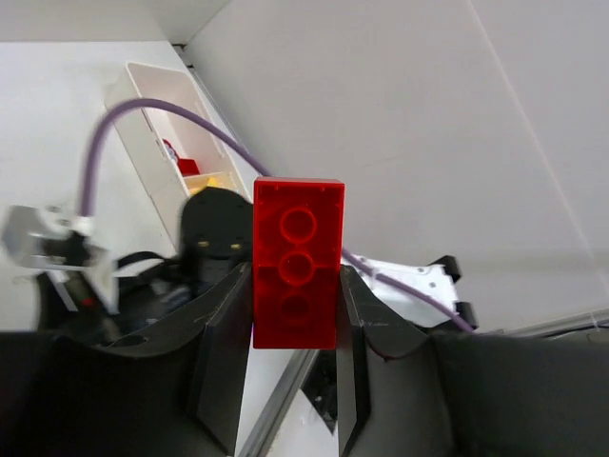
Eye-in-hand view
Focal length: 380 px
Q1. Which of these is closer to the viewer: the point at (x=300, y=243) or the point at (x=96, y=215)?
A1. point at (x=300, y=243)

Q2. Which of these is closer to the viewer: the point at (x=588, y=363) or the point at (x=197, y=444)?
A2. point at (x=588, y=363)

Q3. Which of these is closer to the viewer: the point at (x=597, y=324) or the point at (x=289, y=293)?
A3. point at (x=289, y=293)

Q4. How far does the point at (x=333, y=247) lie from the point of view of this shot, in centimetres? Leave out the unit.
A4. 13.4

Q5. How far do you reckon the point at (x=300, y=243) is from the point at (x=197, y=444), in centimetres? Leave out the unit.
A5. 7.0

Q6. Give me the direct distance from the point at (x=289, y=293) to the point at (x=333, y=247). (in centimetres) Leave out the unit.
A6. 2.3

